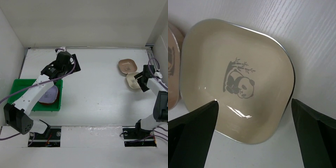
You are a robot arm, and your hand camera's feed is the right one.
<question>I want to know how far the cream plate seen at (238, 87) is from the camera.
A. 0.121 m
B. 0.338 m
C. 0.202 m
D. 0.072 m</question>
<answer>C</answer>
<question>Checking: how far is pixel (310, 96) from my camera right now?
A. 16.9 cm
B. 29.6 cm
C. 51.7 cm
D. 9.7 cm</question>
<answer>A</answer>
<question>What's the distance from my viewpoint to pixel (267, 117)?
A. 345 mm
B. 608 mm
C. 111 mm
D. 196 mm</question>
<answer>D</answer>
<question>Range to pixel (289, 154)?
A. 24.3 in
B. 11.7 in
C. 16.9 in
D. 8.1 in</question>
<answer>D</answer>
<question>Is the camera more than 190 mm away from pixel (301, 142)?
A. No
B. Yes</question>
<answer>A</answer>
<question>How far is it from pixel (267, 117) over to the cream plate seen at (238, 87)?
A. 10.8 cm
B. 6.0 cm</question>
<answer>B</answer>
